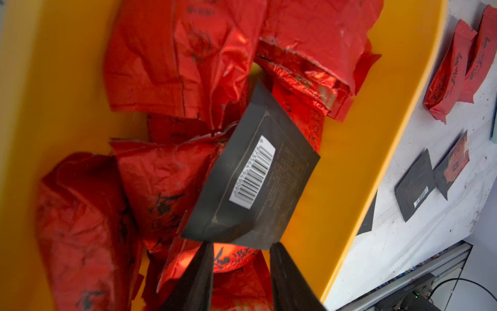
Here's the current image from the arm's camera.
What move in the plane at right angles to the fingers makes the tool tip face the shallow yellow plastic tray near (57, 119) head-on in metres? 0.059 to the left, then 0.072 up
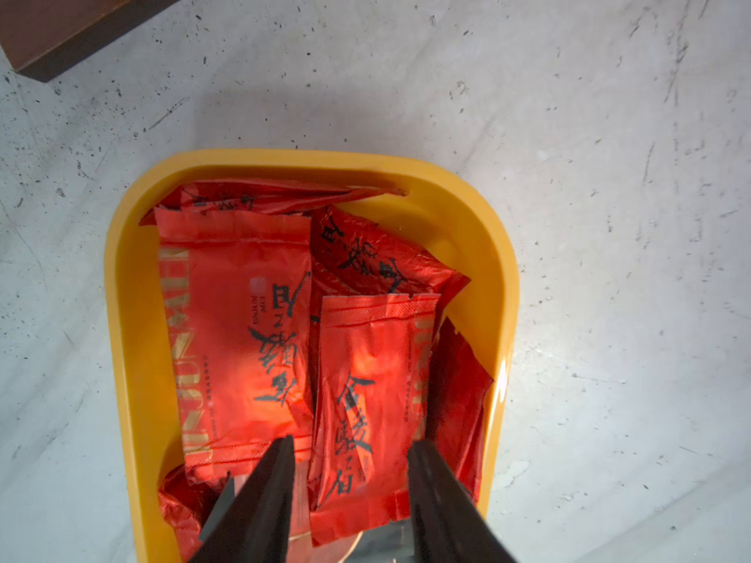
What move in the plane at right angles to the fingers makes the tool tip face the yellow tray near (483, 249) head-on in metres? 0.050 to the right, then 0.041 up
